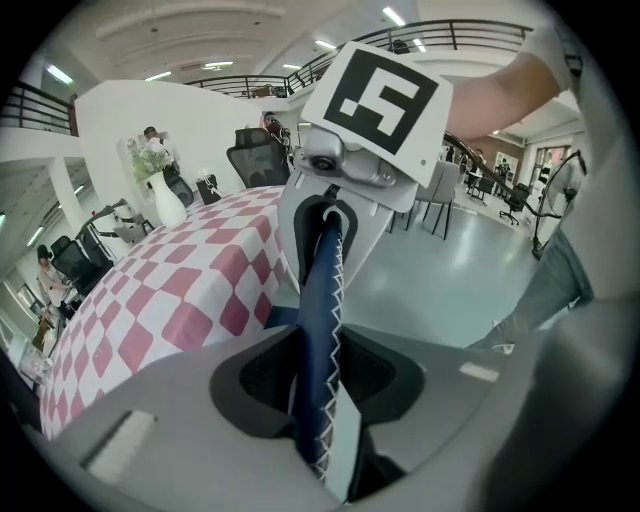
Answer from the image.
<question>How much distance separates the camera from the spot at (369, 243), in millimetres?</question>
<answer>125mm.</answer>
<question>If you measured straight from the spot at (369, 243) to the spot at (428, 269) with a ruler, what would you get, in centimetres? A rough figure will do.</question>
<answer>138cm.</answer>
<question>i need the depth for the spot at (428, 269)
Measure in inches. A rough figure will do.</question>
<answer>44in.</answer>
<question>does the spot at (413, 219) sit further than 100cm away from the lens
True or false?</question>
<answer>True.</answer>
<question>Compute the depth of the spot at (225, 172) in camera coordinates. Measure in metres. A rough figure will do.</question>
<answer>2.71m.</answer>
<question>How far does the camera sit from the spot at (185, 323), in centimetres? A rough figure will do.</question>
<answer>16cm.</answer>
